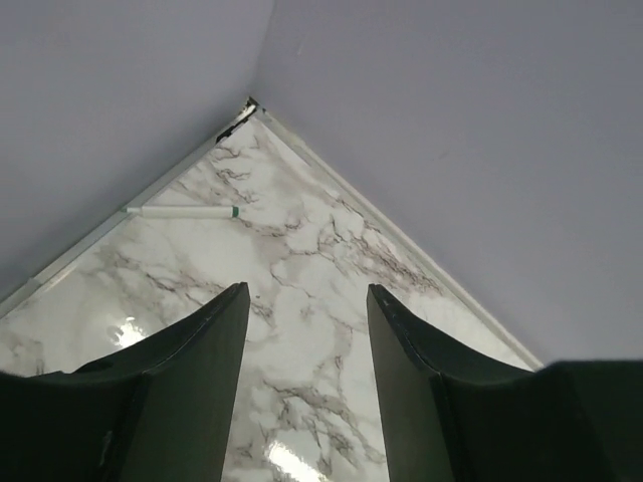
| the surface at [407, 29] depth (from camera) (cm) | 31 |
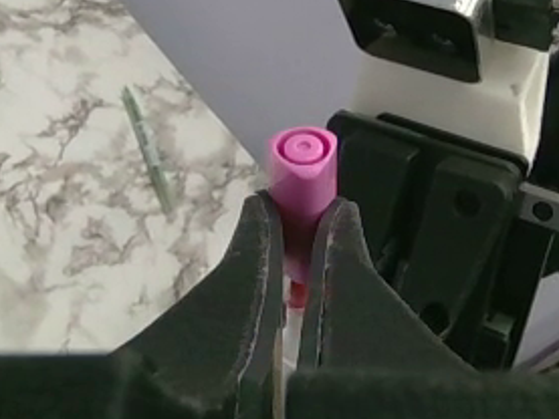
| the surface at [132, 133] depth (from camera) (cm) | 73 |
